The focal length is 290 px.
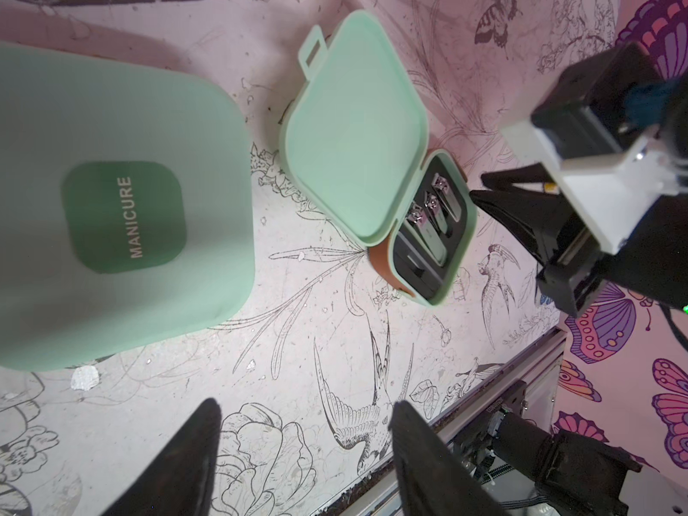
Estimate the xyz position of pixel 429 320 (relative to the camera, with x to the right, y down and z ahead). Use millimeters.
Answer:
(86, 61, 315)

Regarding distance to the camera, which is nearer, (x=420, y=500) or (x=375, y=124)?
(x=420, y=500)

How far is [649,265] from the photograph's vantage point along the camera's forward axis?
0.181 meters

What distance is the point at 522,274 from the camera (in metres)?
0.453

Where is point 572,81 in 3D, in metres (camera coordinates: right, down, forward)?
(0.101, -0.074, 0.143)

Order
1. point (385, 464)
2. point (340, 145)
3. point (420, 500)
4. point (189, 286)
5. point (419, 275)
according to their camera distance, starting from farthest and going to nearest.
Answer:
point (385, 464), point (419, 275), point (340, 145), point (189, 286), point (420, 500)

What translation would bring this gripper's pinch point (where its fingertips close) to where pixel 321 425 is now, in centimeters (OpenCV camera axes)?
(-0.8, 8.1, 14.5)

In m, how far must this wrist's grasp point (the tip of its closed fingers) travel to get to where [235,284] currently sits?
0.072

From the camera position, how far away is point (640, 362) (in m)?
0.585

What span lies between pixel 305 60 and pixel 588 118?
0.136 metres

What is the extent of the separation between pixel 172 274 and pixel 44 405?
0.085m

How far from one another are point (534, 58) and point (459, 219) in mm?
217

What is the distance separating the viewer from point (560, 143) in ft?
0.487

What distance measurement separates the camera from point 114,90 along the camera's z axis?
9.5 cm

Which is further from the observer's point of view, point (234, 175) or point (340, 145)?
point (340, 145)

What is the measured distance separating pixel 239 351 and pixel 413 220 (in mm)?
161

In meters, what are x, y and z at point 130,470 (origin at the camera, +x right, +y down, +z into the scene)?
(-0.119, 0.111, 0.149)

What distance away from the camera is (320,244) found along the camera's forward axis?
20.4cm

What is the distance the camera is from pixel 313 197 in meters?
0.176

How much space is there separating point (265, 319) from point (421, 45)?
226 millimetres

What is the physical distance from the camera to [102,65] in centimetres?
9.2

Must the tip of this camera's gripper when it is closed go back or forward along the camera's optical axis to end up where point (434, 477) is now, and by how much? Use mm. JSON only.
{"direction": "back", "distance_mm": 27}

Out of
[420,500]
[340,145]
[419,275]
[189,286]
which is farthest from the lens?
[419,275]

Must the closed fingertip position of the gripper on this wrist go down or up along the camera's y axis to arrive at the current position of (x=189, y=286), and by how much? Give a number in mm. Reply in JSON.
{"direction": "up", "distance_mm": 37}

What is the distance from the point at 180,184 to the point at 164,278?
1.54 inches

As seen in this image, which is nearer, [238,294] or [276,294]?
[238,294]

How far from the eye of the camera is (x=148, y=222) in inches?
4.36
